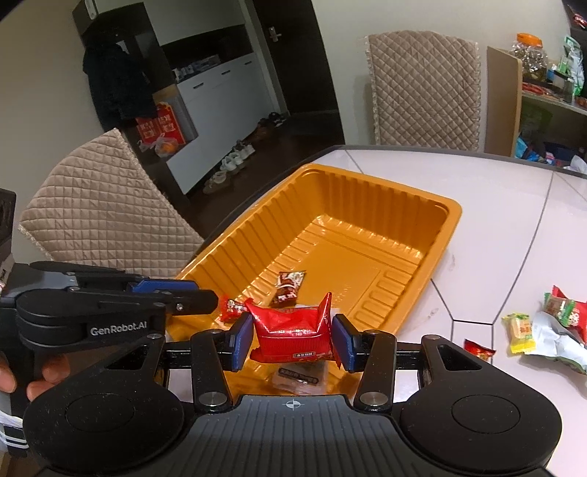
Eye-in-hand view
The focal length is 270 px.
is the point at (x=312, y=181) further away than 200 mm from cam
Yep
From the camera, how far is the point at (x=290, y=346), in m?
0.136 m.
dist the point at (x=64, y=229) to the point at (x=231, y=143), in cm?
Somewhere around 202.2 cm.
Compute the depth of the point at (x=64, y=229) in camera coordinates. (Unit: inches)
The point at (x=64, y=229) sits about 22.9 in away.
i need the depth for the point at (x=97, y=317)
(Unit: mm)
Estimated at 105 mm.
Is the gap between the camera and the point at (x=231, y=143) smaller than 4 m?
Yep
